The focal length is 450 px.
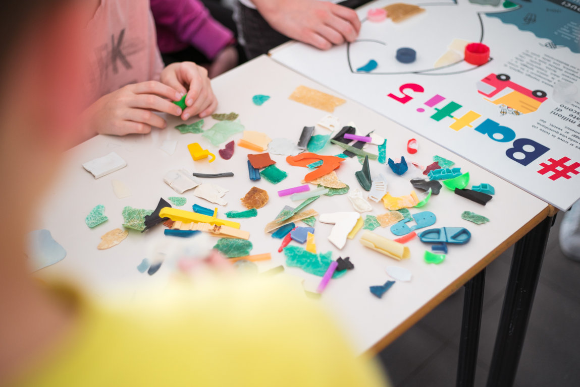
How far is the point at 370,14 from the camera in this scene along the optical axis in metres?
1.04

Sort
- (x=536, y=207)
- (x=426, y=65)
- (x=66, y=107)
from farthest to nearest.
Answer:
(x=426, y=65) > (x=536, y=207) > (x=66, y=107)

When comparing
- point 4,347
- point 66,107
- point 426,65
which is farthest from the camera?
point 426,65

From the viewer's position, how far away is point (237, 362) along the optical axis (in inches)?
17.6

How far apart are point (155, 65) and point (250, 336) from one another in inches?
31.4

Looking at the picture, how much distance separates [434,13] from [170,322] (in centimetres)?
90

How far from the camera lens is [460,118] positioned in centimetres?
76

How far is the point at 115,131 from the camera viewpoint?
75cm

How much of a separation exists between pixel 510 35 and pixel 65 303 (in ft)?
3.16

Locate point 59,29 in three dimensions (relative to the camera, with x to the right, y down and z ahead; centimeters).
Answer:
(-11, -8, 21)

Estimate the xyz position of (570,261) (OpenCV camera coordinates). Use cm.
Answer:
(82, 20, 132)

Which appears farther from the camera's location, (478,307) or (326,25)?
(326,25)

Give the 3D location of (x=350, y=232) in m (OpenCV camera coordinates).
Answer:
(0.08, 0.05, 0.59)

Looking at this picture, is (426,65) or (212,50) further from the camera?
(212,50)

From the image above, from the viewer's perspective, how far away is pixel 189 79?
2.70ft

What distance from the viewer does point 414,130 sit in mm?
744

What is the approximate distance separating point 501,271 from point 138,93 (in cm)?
109

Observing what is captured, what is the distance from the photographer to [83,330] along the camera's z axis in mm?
454

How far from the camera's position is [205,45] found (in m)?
1.33

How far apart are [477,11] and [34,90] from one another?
3.45 feet

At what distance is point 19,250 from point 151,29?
892 mm

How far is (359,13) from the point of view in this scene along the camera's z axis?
107 centimetres

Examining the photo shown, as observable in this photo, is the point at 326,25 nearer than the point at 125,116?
No
